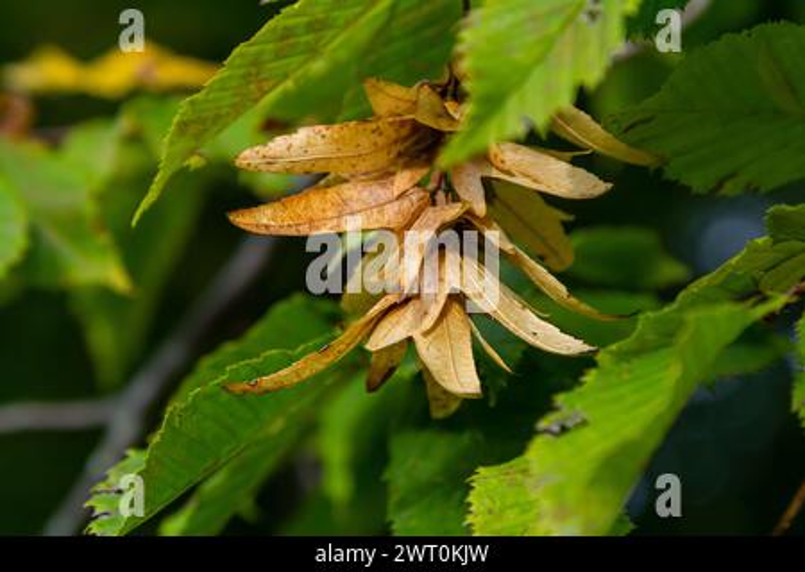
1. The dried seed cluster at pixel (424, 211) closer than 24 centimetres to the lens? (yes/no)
No.
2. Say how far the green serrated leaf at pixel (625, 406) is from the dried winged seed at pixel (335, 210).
6.6 centimetres.
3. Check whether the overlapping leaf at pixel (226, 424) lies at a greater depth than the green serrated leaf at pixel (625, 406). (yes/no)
Yes.
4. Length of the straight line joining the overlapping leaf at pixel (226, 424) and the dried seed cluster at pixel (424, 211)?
6.0 centimetres.
